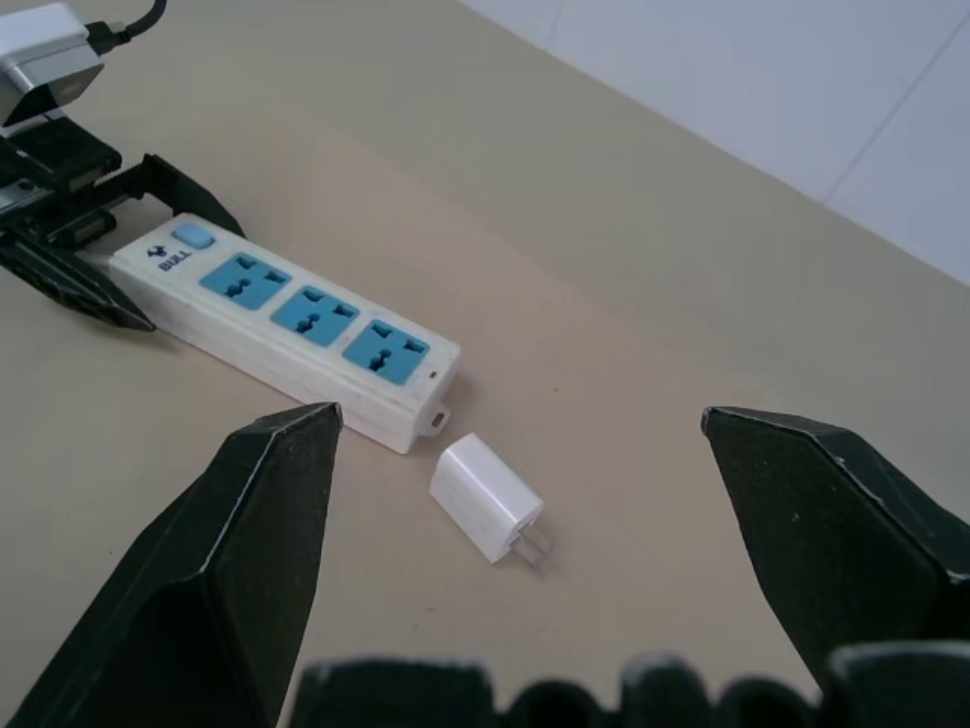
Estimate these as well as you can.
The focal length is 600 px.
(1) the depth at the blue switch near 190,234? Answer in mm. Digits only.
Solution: 307
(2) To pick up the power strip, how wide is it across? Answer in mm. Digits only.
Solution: 60
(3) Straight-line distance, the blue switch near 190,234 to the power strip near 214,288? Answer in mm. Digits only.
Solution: 41
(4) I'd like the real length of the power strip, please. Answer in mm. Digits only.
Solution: 175
